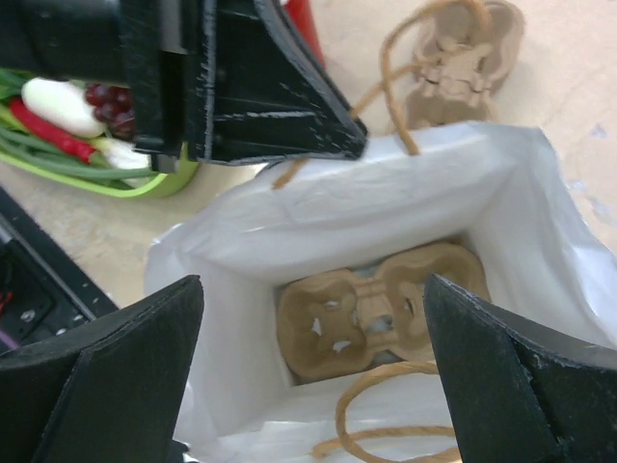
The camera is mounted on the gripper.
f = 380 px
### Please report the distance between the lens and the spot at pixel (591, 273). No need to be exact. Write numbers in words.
seven inches

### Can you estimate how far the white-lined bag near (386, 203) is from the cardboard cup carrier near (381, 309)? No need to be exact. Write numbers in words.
seven inches

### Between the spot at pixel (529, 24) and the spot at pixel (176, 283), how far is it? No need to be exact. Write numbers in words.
twenty-one inches

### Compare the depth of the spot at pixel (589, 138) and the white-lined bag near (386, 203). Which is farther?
the spot at pixel (589, 138)

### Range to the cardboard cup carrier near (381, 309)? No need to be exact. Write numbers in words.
fifteen inches

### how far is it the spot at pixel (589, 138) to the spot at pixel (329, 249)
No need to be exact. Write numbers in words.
thirteen inches

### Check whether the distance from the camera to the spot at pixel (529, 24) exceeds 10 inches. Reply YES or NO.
YES

